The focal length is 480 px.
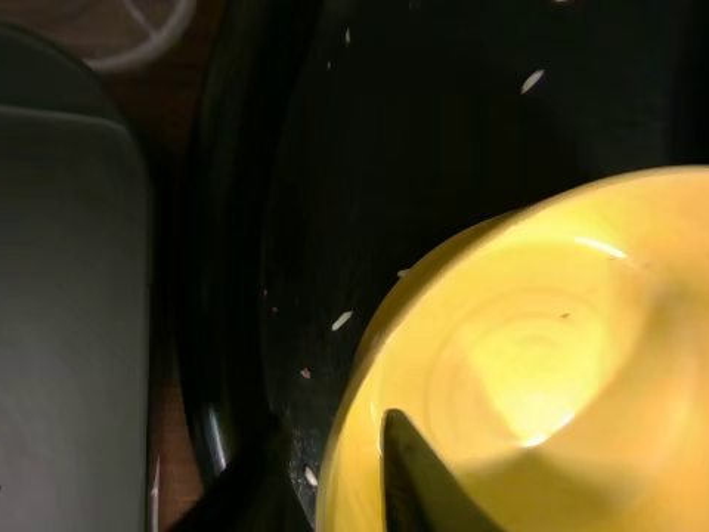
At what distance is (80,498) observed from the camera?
0.410 feet

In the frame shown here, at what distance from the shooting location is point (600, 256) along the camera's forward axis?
0.12m

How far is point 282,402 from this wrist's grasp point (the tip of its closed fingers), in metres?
0.03

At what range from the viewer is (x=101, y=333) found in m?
0.12

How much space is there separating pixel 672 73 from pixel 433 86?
6.1 cm

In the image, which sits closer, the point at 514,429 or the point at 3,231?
the point at 3,231

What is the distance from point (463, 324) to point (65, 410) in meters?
0.10

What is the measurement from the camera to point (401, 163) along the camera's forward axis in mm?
116

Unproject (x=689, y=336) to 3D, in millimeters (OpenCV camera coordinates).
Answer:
(89, 19, 129)

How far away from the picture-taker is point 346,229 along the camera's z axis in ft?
0.39

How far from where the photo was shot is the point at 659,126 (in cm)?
12.3

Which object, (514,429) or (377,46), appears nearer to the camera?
(377,46)

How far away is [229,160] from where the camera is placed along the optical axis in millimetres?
102

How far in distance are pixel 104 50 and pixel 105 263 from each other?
0.05m

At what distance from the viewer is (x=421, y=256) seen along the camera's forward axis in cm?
12.2

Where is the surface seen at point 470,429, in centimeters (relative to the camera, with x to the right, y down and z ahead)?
(3.1, 4.4, 13.1)

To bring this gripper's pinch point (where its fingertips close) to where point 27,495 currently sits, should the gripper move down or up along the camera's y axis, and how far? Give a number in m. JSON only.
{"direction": "down", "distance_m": 0.027}

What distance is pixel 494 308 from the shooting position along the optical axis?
0.12m

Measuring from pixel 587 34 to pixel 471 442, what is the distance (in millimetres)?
108

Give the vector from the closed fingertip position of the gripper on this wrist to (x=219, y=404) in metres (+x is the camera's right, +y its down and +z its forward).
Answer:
(-0.029, -0.001, 0.019)

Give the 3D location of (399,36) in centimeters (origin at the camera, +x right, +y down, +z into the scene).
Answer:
(1.0, -5.3, 11.0)

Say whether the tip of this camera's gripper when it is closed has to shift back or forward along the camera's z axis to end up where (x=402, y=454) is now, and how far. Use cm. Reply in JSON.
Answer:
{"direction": "back", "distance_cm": 2.2}

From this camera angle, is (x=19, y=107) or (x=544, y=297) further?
(x=544, y=297)

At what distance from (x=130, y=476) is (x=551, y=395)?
0.12 m

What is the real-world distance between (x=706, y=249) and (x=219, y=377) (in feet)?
0.39
